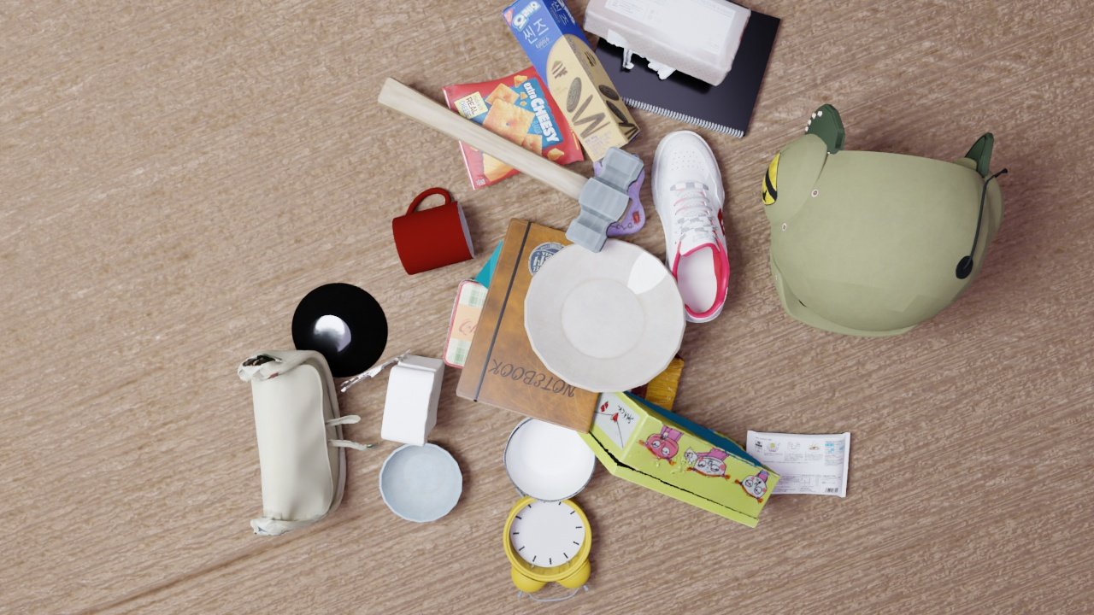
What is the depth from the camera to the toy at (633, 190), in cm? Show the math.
Opposite edges: (615, 147), (627, 235)
Actual size parallel to the image plane ≈ 11.0 cm
Apparent size = √((627 - 615)² + (235 - 147)²) = 89 px
Focal length ≈ 780 px
Depth = focal length · actual size / apparent size = 780 · 11.0 / 89 = 96.4 cm
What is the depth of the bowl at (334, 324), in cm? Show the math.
Opposite edges: (291, 330), (388, 330)
Actual size parallel to the image plane ≈ 12.1 cm
Apparent size = 388 - 291 = 97 px
Depth = focal length · actual size / apparent size = 780 · 12.1 / 97 = 97.3 cm
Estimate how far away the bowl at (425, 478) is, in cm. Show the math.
Opposite edges: (379, 483), (462, 483)
Actual size parallel to the image plane ≈ 10.9 cm
Apparent size = 462 - 379 = 83 px
Depth = focal length · actual size / apparent size = 780 · 10.9 / 83 = 102.4 cm
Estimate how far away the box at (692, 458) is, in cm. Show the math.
Opposite edges: (592, 418), (768, 499)
Actual size parallel to the image plane ≈ 23.3 cm
Apparent size = √((768 - 592)² + (499 - 418)²) = 194 px
Depth = focal length · actual size / apparent size = 780 · 23.3 / 194 = 93.7 cm
